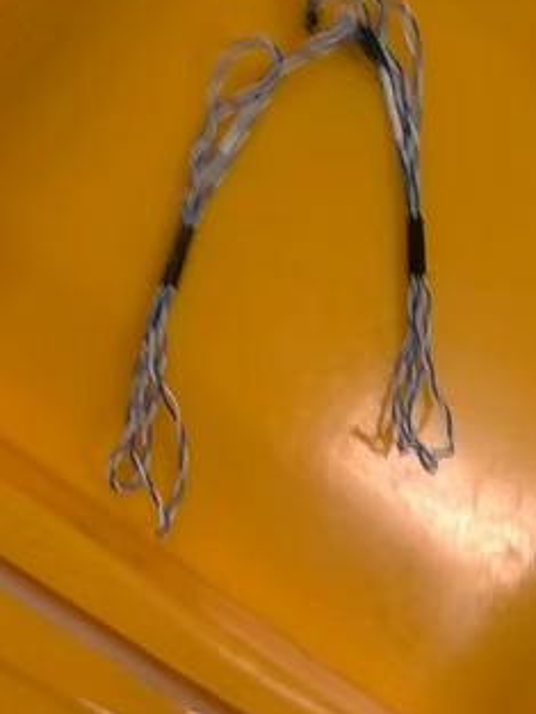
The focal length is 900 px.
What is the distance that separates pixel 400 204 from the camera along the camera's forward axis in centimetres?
30.7

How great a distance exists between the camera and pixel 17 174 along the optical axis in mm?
262

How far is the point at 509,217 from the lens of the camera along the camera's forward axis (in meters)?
0.322

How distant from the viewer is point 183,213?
0.911ft

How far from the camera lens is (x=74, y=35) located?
0.879ft

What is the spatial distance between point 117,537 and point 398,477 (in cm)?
9.9

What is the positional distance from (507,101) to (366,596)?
0.171 m

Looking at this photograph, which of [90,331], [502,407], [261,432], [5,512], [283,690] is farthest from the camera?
[502,407]

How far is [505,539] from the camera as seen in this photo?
0.327m

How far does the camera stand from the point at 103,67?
0.271 metres

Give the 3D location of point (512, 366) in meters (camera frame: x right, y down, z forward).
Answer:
(0.083, 0.004, 0.325)

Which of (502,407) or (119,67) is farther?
(502,407)

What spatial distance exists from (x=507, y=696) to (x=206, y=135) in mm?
226

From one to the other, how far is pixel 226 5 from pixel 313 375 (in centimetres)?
11.4

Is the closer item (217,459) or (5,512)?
(5,512)

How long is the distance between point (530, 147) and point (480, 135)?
20 millimetres

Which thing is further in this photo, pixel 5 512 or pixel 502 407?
pixel 502 407

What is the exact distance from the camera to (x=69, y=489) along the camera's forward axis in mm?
268

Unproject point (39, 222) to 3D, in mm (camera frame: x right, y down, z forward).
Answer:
(-67, -39, 265)

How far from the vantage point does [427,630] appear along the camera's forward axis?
12.47 inches

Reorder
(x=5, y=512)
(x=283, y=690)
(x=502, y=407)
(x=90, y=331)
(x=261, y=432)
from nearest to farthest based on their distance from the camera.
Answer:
(x=5, y=512) → (x=283, y=690) → (x=90, y=331) → (x=261, y=432) → (x=502, y=407)

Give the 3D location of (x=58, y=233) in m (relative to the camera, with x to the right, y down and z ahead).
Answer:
(-0.062, -0.036, 0.267)

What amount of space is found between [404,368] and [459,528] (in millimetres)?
61
